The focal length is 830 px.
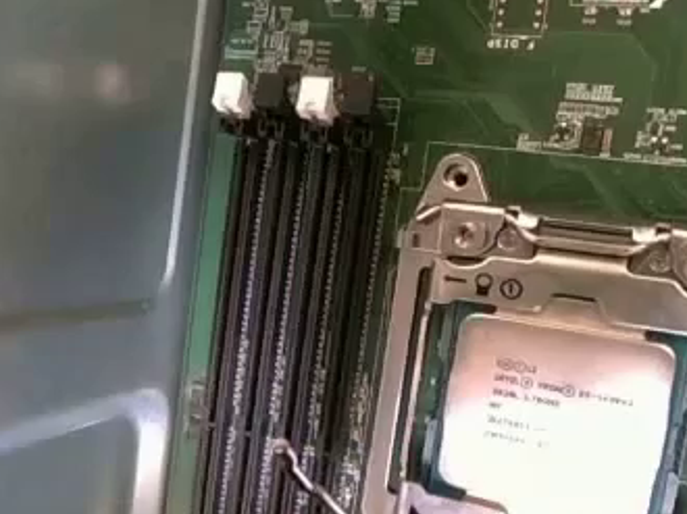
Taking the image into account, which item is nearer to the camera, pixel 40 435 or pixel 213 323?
pixel 40 435

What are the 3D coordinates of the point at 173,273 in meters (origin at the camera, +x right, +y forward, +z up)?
(-0.042, 0.199, -0.004)

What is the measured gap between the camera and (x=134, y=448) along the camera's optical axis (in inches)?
7.93

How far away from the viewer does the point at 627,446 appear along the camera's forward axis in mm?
167

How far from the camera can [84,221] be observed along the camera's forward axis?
0.165 m

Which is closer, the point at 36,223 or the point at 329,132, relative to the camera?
the point at 36,223

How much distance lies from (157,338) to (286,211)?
0.044 metres

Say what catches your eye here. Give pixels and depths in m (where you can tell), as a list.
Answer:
- thin wire lever (323, 498)
- cpu (556, 421): 0.170 m

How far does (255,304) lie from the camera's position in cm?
19.7

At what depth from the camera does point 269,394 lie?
7.77 inches

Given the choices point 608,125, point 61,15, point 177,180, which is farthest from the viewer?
point 177,180

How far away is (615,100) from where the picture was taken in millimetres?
174

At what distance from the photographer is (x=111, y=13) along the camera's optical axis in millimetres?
165

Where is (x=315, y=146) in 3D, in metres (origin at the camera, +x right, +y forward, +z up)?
(-0.007, 0.187, 0.025)

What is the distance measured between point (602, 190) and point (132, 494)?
13.3 cm

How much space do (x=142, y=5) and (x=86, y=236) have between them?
5.1 centimetres

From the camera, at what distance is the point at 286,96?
0.588 feet

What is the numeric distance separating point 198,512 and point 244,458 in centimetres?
2.0
